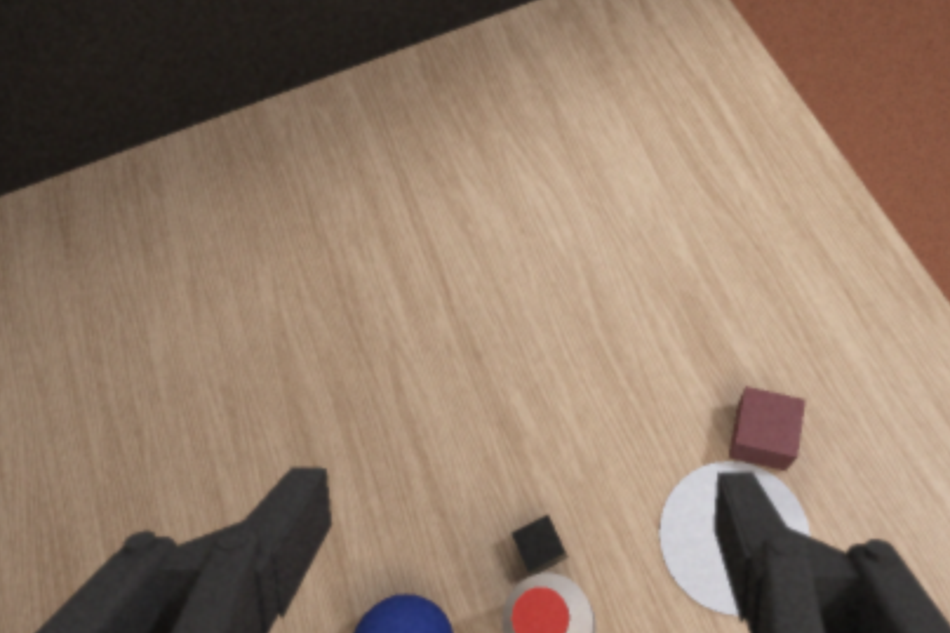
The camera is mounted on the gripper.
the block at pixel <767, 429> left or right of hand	right
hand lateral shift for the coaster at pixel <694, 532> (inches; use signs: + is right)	3.7
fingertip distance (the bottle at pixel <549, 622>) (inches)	11.3
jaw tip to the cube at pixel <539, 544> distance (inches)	15.6
